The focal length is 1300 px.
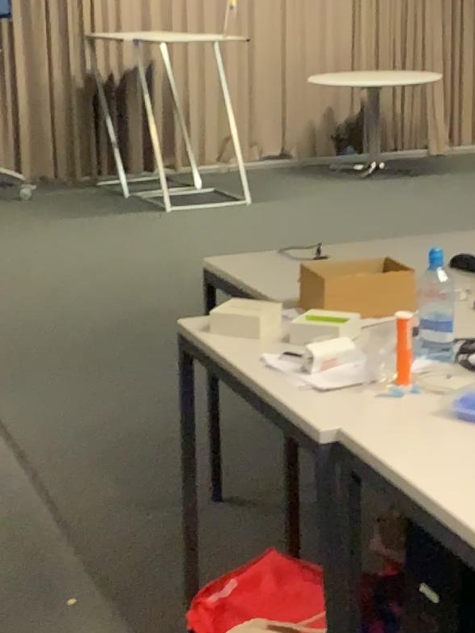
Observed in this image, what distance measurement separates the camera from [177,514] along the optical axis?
3.52m

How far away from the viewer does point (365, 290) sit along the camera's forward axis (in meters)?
3.13

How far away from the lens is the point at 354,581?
7.80ft

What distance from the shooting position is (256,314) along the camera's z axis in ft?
9.80
